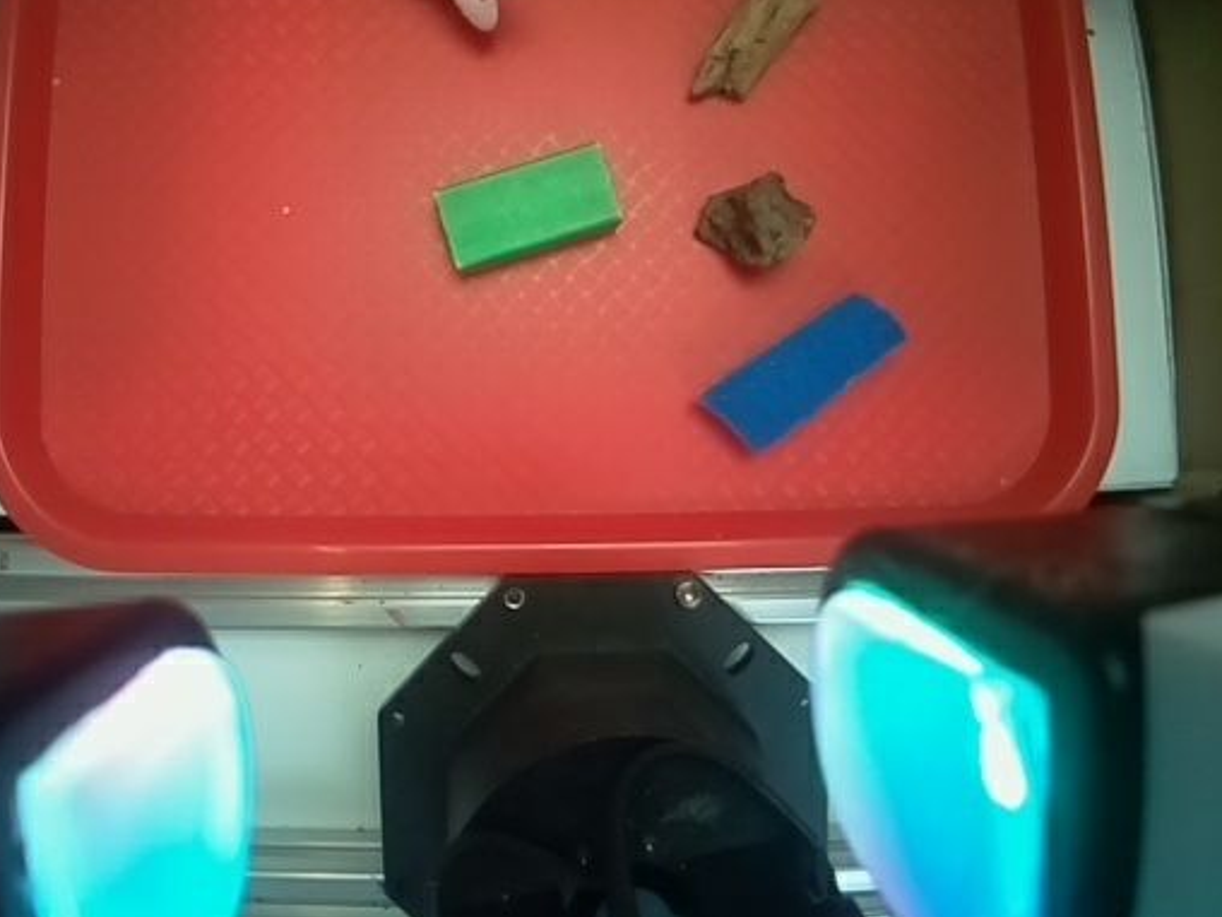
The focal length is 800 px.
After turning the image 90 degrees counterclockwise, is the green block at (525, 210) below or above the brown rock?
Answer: below
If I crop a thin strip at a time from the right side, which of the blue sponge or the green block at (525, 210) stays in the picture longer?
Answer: the green block
